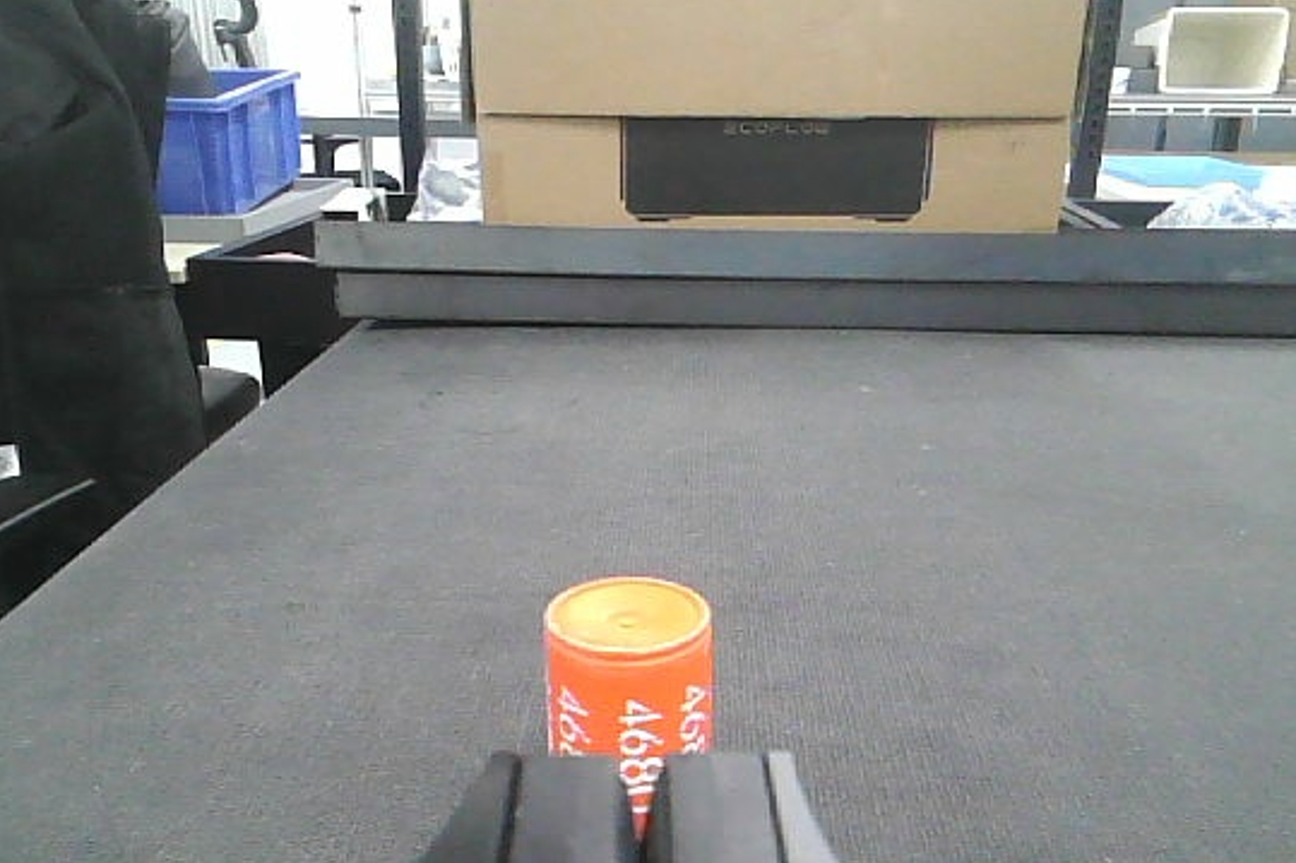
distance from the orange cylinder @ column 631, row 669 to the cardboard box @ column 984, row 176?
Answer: Close to 73.9 centimeters.
